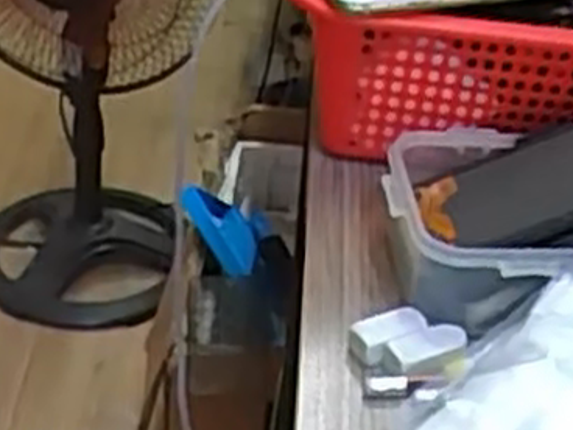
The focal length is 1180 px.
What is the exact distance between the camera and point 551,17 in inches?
21.22

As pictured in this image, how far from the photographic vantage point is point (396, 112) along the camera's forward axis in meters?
0.569

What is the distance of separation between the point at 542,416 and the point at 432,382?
2.29 inches

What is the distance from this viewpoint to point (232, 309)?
50.94 inches

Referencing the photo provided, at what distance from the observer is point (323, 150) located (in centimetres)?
59.5

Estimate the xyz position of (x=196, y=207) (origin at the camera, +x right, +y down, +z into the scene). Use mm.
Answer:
(-89, -7, 1177)

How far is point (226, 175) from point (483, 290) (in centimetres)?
95.4

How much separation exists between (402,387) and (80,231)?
1.254 metres

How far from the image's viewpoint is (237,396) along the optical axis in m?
1.054

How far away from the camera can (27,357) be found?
154.1 centimetres

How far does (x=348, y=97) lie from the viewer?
566 mm

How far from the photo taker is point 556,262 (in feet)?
1.511

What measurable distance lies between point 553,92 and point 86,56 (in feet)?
3.306

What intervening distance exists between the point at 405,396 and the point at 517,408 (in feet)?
0.181

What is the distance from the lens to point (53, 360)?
1533mm

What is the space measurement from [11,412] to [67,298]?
207mm

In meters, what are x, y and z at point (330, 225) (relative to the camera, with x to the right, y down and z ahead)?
(0.021, 0.005, 0.550)

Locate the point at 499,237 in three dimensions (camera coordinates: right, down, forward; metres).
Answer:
(0.086, 0.009, 0.474)
